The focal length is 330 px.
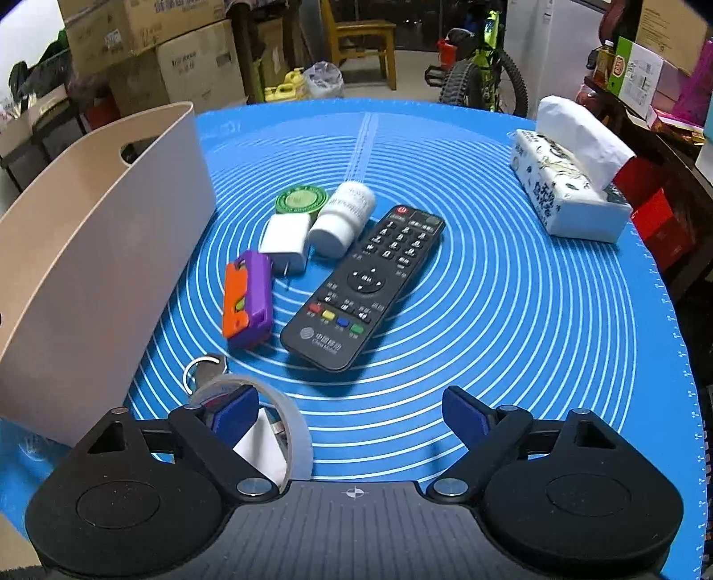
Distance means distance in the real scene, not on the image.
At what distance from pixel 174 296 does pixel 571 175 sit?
0.371 m

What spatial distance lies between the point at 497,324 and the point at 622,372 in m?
0.113

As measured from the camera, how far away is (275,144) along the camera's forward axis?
389 millimetres

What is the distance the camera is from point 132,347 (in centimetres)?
19.9

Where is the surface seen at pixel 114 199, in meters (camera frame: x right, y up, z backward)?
(-0.148, 0.071, -0.155)

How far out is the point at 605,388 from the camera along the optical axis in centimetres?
18.5

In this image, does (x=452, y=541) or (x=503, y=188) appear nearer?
(x=452, y=541)

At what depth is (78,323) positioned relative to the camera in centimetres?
14.3

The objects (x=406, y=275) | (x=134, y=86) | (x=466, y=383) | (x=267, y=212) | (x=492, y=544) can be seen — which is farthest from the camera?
(x=134, y=86)

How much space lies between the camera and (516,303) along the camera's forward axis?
0.231 m

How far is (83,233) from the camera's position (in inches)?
5.32

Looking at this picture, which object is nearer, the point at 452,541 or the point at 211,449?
the point at 452,541

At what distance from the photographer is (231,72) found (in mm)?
880

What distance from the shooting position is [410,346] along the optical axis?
216 millimetres

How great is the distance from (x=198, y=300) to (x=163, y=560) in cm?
24.2

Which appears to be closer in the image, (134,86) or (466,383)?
(466,383)

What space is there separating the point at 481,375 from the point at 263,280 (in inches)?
6.18

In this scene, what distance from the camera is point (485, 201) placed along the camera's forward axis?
0.300 metres

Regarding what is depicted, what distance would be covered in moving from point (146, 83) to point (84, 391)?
3.116ft

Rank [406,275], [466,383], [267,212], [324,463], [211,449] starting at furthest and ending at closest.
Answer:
[267,212] → [406,275] → [466,383] → [324,463] → [211,449]

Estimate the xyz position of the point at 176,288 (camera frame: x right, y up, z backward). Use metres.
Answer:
(-0.155, 0.023, -0.257)

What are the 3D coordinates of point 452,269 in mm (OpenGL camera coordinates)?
(76, 36, -252)

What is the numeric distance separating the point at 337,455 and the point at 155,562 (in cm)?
15.3
